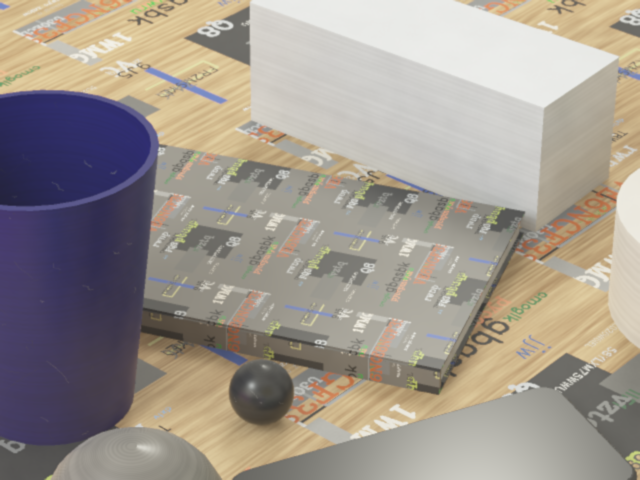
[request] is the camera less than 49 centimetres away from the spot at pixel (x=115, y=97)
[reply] no
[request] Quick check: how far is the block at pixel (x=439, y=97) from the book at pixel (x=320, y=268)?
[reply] Approximately 10.6 centimetres.
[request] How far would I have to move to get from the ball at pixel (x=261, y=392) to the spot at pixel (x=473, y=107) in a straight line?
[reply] It comes to 19.9 centimetres.
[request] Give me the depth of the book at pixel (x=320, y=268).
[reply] It's roughly 94.7 centimetres from the lens.
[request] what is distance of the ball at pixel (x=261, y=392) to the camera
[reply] Depth: 85.6 centimetres.
